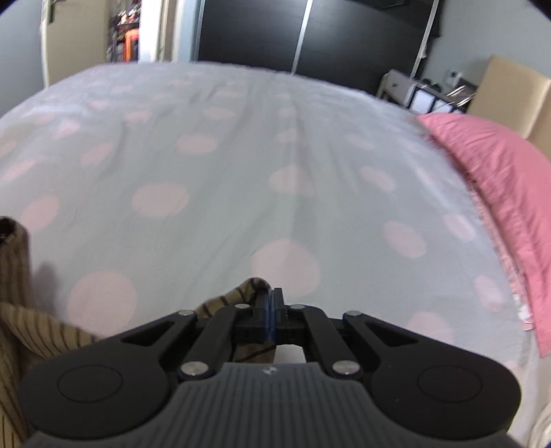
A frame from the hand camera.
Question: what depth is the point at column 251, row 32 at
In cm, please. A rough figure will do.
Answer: The point at column 251, row 32 sits about 146 centimeters away.

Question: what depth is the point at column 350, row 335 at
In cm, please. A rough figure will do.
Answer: The point at column 350, row 335 sits about 8 centimeters away.

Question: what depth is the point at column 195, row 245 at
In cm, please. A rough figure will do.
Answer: The point at column 195, row 245 sits about 25 centimeters away.

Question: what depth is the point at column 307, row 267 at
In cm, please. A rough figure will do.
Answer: The point at column 307, row 267 sits about 25 centimeters away.

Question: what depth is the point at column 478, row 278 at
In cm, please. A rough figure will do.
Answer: The point at column 478, row 278 sits about 30 centimeters away.

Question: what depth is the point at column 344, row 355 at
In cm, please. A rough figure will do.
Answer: The point at column 344, row 355 sits about 6 centimeters away.

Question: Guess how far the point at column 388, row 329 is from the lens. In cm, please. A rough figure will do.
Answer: Its depth is about 8 centimeters.

